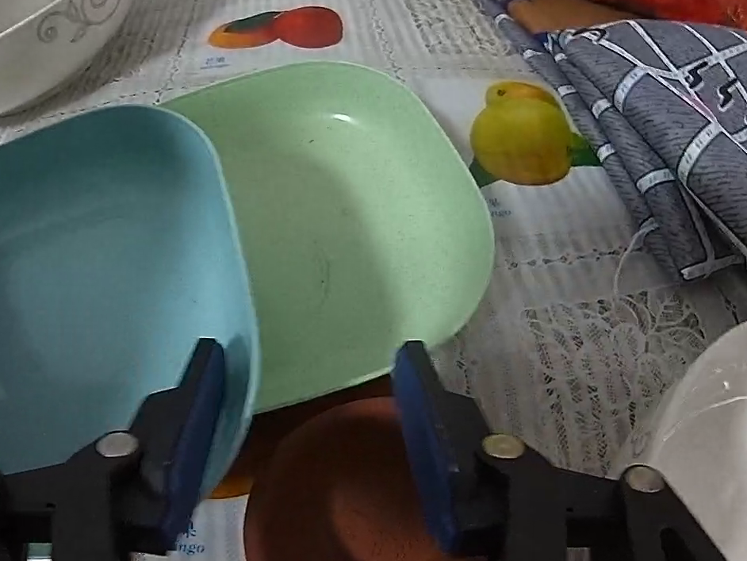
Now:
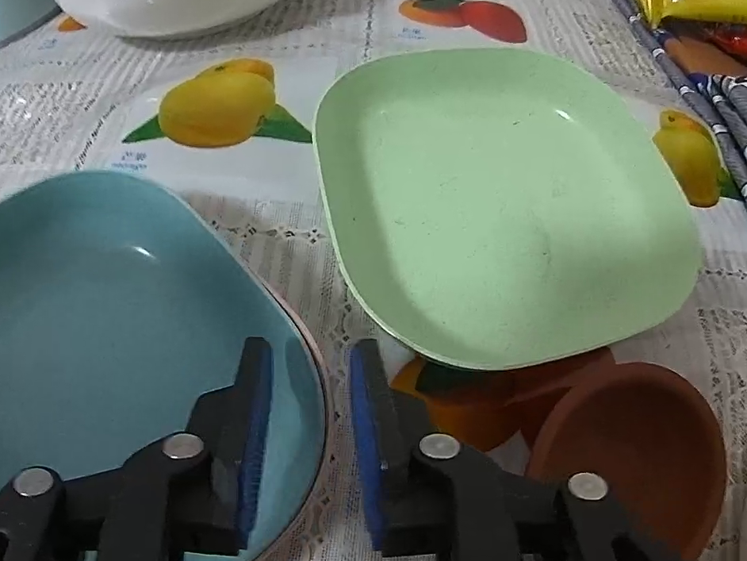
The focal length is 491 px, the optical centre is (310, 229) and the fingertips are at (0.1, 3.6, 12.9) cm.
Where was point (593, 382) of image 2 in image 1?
[323, 430]
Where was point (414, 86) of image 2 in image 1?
[198, 125]
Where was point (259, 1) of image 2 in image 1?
[70, 65]
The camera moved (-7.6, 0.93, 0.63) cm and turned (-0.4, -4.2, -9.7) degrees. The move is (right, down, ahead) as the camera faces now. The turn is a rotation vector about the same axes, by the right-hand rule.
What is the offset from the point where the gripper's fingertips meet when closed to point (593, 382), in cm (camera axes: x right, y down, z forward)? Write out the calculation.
Same point in image 1: (323, 430)
Lens distortion: too large to triangulate
Estimated depth ≈ 11.7 cm
Right of the camera ≈ 8.0 cm
Down from the camera ≈ 4.3 cm
From the fingertips = (right, down, depth) − fingertips = (8.0, 4.3, 11.7) − (0.1, 3.6, 12.9) = (7.9, 0.7, -1.2) cm
Between the fingers? no
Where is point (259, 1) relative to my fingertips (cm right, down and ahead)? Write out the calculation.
Same point in image 1: (70, 65)
Lens distortion: too large to triangulate
Estimated depth ≈ 24.2 cm
Right of the camera ≈ -2.7 cm
Down from the camera ≈ -12.3 cm
From the fingertips = (right, down, depth) − fingertips = (-2.7, -12.3, 24.2) − (0.1, 3.6, 12.9) = (-2.8, -15.9, 11.3) cm
Between the fingers? no
